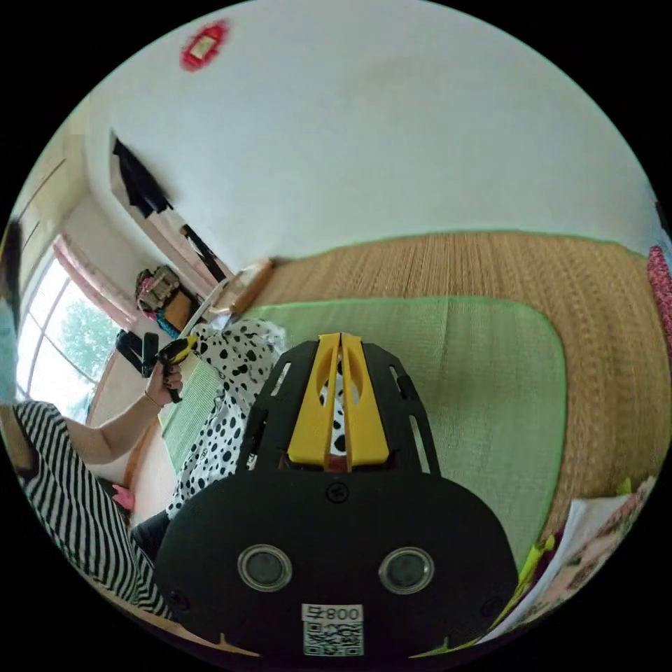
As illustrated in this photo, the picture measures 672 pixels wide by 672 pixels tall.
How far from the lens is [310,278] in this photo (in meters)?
0.682

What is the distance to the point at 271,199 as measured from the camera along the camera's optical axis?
2.057 feet

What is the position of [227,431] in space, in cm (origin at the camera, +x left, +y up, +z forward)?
(29.3, -23.8, 44.6)

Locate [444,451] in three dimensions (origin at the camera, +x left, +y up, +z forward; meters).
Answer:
(-0.150, -0.152, 0.225)

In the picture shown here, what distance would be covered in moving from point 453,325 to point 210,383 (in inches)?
30.72

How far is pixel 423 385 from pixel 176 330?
2.838 m

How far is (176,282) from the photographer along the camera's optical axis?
1.766m

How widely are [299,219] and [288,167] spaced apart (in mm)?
207

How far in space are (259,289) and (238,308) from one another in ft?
0.440

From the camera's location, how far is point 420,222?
0.501 m

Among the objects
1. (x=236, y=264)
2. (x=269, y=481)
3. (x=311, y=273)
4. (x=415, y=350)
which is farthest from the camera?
(x=236, y=264)

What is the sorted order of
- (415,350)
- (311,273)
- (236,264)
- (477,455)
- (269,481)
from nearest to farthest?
(269,481) < (477,455) < (415,350) < (311,273) < (236,264)

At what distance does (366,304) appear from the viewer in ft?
1.535

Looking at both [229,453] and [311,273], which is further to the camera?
[311,273]

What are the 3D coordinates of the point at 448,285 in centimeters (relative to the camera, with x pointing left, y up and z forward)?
(-24.3, 12.3, 38.0)

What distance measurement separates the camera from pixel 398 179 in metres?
0.421

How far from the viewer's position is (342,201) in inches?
21.50

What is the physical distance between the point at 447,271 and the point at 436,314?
0.444 ft

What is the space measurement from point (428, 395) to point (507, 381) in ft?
0.430

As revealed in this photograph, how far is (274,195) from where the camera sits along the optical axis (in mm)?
605

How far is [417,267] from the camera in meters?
0.455

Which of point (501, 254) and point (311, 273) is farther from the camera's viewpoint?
point (311, 273)
